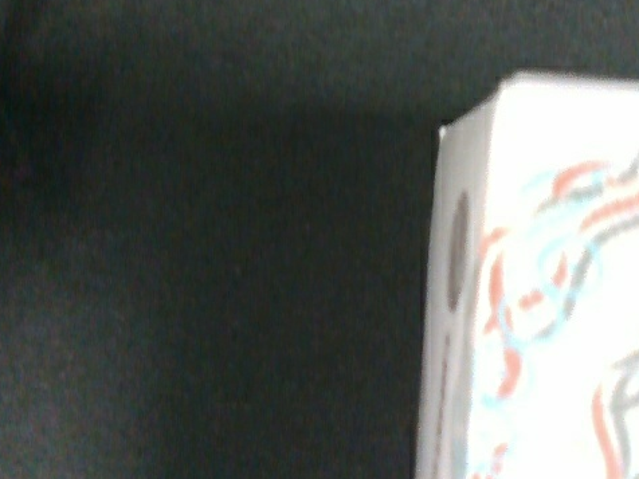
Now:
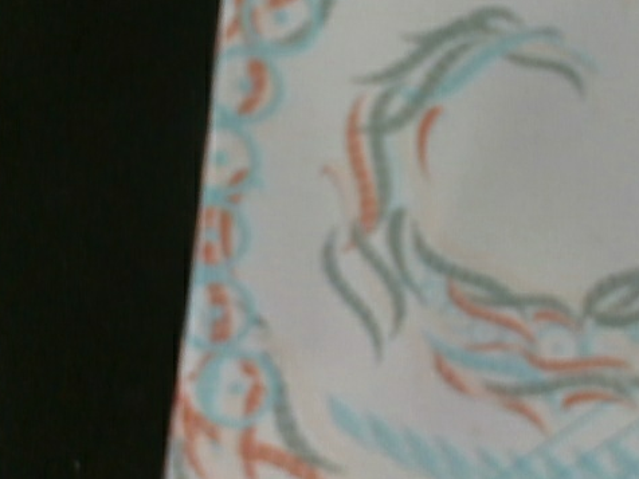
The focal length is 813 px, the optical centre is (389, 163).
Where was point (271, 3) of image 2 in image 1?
[522, 304]
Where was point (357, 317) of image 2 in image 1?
out of view
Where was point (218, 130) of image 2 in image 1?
[480, 410]
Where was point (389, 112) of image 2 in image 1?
[628, 392]
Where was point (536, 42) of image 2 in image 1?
out of view
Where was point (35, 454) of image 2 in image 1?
out of view
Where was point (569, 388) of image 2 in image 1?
out of view
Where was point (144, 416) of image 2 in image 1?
out of view
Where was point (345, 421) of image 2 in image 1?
out of view
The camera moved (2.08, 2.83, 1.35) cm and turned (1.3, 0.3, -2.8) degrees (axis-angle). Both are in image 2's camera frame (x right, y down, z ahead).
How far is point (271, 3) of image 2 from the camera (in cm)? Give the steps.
Same point in image 1: (522, 304)
Lens distortion: small
Without the rotation = (522, 304) rotated by (-1.3, -0.3, 2.8) degrees = (511, 329)
Parallax in y = 329 - 3 = 326 px
Pixels from centre = 329 - 163 = 166 px
Depth = (focal length · move down - pixels from centre · move ahead) / parallax = (813 · 2.83 - 166 · 1.35) / 326 = (2300.79 - 224.1) / 326 = 2076.69 / 326 = 6.4 cm
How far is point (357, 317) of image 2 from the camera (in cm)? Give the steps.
Same point in image 1: out of view, so can't triangulate
Estimated depth ≈ 6.3 cm
